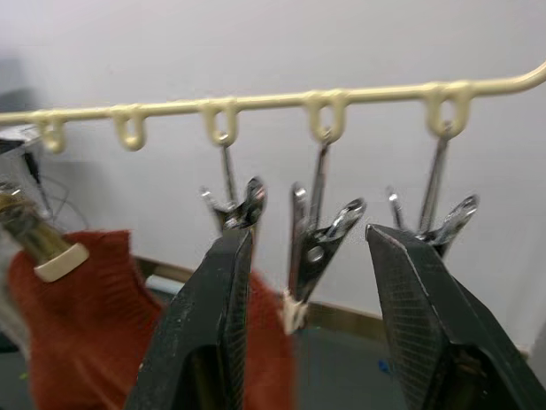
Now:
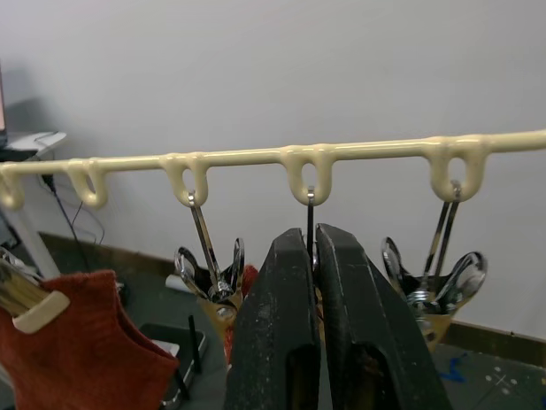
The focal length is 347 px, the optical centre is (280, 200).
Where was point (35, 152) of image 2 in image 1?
[22, 143]
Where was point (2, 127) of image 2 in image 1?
out of view
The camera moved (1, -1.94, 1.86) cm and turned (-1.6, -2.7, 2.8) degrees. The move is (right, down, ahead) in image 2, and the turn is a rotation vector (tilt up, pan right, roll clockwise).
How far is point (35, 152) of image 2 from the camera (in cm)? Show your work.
In image 1: (22, 143)
Lens distortion: too large to triangulate
Estimated depth ≈ 90.0 cm
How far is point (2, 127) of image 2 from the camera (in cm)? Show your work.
In image 1: out of view, so can't triangulate
Estimated depth ≈ 98.7 cm
